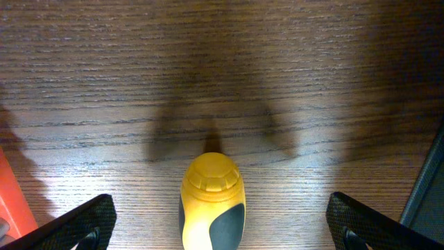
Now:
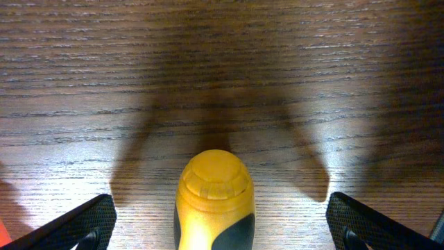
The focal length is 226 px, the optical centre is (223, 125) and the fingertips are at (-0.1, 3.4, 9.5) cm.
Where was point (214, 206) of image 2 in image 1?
[211, 196]
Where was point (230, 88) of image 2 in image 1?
[224, 102]
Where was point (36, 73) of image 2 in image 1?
[68, 91]
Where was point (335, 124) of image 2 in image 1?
[311, 131]
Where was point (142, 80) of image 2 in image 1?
[153, 96]
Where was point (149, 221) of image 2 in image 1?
[157, 213]
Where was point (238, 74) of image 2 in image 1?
[231, 91]
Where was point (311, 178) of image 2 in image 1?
[294, 176]
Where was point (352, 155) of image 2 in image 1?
[326, 157]
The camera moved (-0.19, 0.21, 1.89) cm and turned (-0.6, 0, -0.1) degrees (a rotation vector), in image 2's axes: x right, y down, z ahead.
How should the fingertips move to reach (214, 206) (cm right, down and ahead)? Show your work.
In image 1: (211, 196)
Lens distortion: small
Corrected for the turn = (211, 196) rotated by (0.6, 0, 0.1) degrees = (211, 193)
Parallax in y = 193 - 206 = -13 px
Pixels from centre = 193 - 125 = 68 px
Depth = (focal length * move down - pixels from centre * move ahead) / parallax = (226 * 0.21 - 68 * 1.89) / (-13) = (47.46 - 128.52) / (-13) = -81.06 / (-13) = 6.2 cm
Right of the camera = (x - centre x) * depth / focal length = (214 - 223) * 6.2 / 226 = -0.2 cm
Down from the camera = (y - centre y) * depth / focal length = (206 - 125) * 6.2 / 226 = 2.2 cm
Offset = (right, down, depth) - fingertips = (-0.2, 2.2, 6.2) - (-0.1, 3.4, 9.5) = (-0.1, -1.2, -3.3) cm
Would closing now pinch that exact spot? no
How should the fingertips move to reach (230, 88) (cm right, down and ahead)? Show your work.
In image 1: (224, 102)
Lens distortion: small
Corrected for the turn = (224, 102) rotated by (0.6, 0, 0.1) degrees = (224, 100)
Parallax in y = 100 - 88 = 12 px
Pixels from centre = 100 - 125 = -25 px
Depth = (focal length * move down - pixels from centre * move ahead) / parallax = (226 * 0.21 - (-25) * 1.89) / 12 = (47.46 - (-47.25)) / 12 = 94.71 / 12 = 7.9 cm
Right of the camera = (x - centre x) * depth / focal length = (230 - 223) * 7.9 / 226 = 0.2 cm
Down from the camera = (y - centre y) * depth / focal length = (88 - 125) * 7.9 / 226 = -1.3 cm
Offset = (right, down, depth) - fingertips = (0.2, -1.3, 7.9) - (-0.1, 3.4, 9.5) = (0.3, -4.7, -1.6) cm
Would closing now pinch that exact spot? no
